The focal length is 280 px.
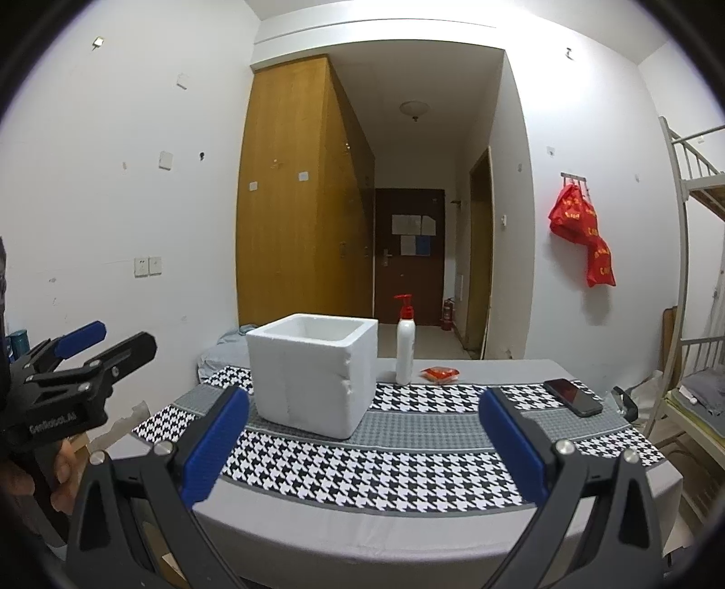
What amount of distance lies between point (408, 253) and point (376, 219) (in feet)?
2.23

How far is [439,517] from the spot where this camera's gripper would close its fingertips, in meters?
0.25

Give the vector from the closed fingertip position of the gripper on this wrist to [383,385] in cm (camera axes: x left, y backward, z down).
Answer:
(-4.5, -47.4, 13.5)

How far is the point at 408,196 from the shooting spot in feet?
12.65

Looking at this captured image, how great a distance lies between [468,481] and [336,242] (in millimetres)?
1958

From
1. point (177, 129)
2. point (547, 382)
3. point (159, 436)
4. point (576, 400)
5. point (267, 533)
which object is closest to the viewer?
point (267, 533)

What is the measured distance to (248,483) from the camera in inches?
11.36

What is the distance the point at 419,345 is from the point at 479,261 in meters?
1.21

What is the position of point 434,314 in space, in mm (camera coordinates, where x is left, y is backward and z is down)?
(-1074, -4101, 88)

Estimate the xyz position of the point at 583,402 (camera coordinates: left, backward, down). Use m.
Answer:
(-0.461, -0.418, 0.196)

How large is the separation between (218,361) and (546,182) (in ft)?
6.78

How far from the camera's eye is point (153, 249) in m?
1.01

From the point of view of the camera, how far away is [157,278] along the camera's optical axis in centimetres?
105.2

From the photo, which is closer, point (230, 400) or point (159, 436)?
point (230, 400)

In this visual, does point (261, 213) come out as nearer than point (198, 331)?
No

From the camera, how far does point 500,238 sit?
192.0 cm

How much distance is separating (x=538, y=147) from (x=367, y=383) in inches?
64.41

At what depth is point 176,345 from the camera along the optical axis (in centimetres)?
119.8

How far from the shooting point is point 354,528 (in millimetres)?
233

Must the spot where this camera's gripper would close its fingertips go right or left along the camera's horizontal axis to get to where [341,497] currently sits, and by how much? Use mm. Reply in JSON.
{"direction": "left", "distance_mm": 27}

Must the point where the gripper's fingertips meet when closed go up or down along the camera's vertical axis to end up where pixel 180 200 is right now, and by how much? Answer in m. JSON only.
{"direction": "up", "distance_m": 0.594}

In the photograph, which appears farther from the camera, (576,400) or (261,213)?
(261,213)

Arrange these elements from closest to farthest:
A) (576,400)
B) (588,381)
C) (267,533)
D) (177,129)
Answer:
(267,533) → (576,400) → (177,129) → (588,381)

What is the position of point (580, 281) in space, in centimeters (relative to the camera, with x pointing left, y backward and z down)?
(-129.2, -127.1, -15.9)

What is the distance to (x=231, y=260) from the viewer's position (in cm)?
166.7

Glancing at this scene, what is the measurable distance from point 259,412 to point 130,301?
0.97m

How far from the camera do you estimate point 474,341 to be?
296.4 centimetres
